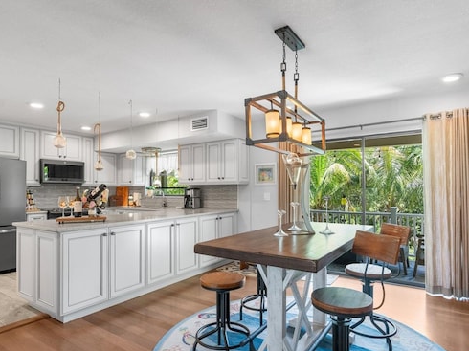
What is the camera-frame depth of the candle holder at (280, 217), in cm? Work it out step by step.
Opposite edges: (284, 210), (280, 237)
True span across the view ≈ 23.1 cm
Span in the image = sqrt((284 - 280)^2 + (237 - 210)^2) = 27 px
Focal length ≈ 300 px
Distance = focal length * true span / span in the image = 300 * 23.1 / 27 = 256.7 cm
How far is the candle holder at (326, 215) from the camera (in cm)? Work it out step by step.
Opposite edges: (324, 197), (329, 235)
True span across the view ≈ 34.5 cm
Span in the image = sqrt((329 - 324)^2 + (235 - 197)^2) = 38 px
Distance = focal length * true span / span in the image = 300 * 34.5 / 38 = 272.4 cm
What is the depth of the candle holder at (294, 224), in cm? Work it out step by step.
Opposite edges: (297, 201), (293, 232)
True span across the view ≈ 27.9 cm
Span in the image = sqrt((297 - 293)^2 + (232 - 201)^2) = 31 px
Distance = focal length * true span / span in the image = 300 * 27.9 / 31 = 270.0 cm
